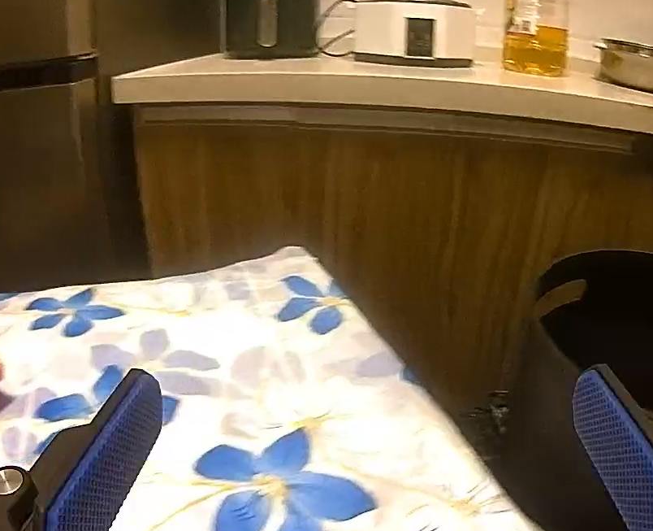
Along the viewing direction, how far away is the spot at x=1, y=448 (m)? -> It's 0.257 m away.
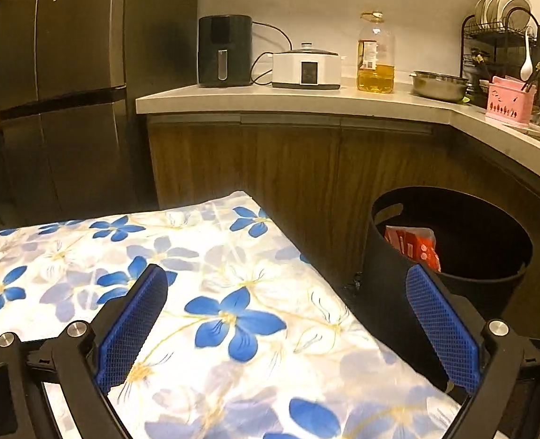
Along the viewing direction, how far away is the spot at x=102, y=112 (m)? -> It's 0.706 m away.
